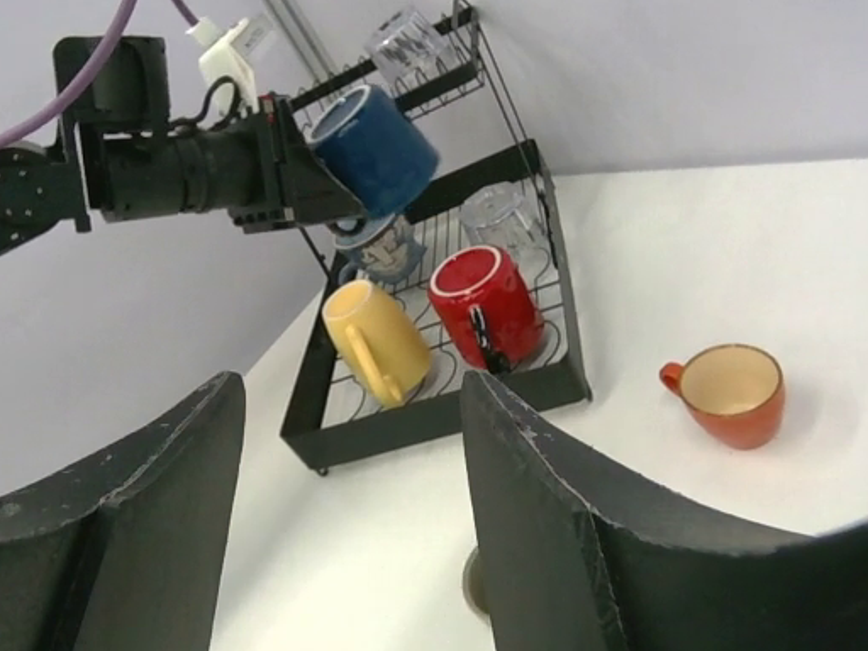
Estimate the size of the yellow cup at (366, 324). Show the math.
Actual span ≈ 11.8 cm
Opposite edges: (339, 290), (414, 387)
Apparent span = sqrt((414 - 339)^2 + (387 - 290)^2) = 123 px
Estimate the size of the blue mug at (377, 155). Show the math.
Actual span ≈ 10.5 cm
Opposite edges: (335, 104), (414, 199)
Apparent span = sqrt((414 - 335)^2 + (199 - 104)^2) = 124 px
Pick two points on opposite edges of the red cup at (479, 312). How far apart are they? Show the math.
Actual span ≈ 8.1 cm
Opposite edges: (448, 330), (527, 287)
Apparent span = sqrt((527 - 448)^2 + (330 - 287)^2) = 90 px
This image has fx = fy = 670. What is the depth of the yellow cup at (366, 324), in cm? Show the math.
Distance from the camera = focal length * actual span / apparent span = 670 * 11.8 / 123 = 64.3 cm
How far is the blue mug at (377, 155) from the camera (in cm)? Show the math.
Distance from the camera = focal length * actual span / apparent span = 670 * 10.5 / 124 = 56.7 cm
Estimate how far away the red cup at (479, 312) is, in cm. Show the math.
Distance from the camera = focal length * actual span / apparent span = 670 * 8.1 / 90 = 60.3 cm
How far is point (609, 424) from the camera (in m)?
0.54
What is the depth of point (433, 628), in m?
0.48
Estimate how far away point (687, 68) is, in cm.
66.3
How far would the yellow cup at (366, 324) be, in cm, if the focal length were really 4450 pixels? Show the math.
Distance from the camera = focal length * actual span / apparent span = 4450 * 11.8 / 123 = 426.9 cm
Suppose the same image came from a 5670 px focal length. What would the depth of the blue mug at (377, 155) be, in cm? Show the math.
Distance from the camera = focal length * actual span / apparent span = 5670 * 10.5 / 124 = 480.1 cm
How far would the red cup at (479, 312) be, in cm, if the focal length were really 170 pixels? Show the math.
Distance from the camera = focal length * actual span / apparent span = 170 * 8.1 / 90 = 15.3 cm
